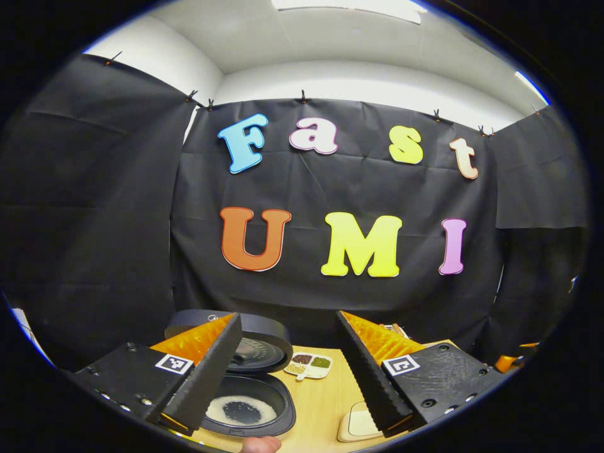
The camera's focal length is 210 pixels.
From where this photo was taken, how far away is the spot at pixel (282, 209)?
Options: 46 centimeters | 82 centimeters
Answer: 82 centimeters
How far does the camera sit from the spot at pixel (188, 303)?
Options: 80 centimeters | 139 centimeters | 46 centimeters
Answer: 80 centimeters
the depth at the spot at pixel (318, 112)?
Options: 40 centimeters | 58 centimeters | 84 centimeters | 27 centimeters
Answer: 84 centimeters
